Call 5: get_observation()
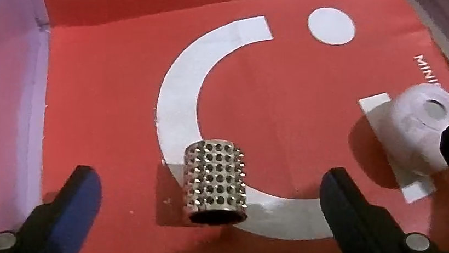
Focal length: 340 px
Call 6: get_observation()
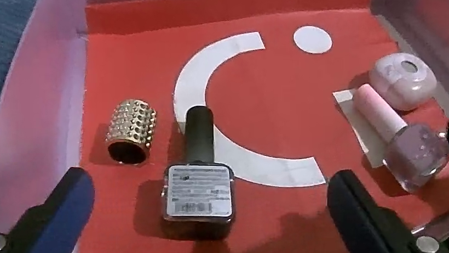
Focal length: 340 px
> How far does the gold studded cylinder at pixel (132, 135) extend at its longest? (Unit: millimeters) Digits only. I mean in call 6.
38
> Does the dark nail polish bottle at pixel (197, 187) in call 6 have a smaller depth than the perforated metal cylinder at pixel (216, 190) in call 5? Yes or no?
No
